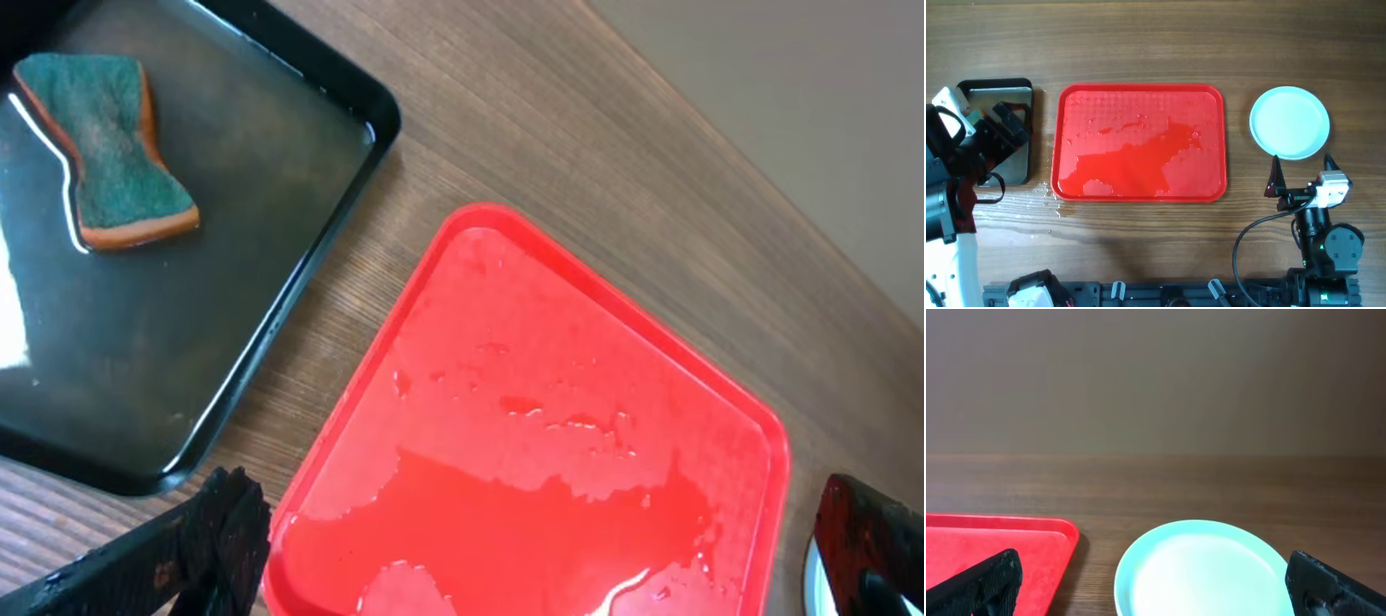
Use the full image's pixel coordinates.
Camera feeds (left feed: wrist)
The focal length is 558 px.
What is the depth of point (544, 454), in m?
0.413
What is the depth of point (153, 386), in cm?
29.0
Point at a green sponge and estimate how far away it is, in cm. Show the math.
Pixel: (110, 152)
Edge pixels: (68, 55), (142, 243)
Size in the image = sqrt((142 - 68)**2 + (243 - 55)**2) = 202 px
Actual size ~ 9.5 cm
Distance = focal length * actual size / size in the image = 558 * 9.5 / 202 = 26.2 cm
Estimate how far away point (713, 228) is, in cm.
57.0
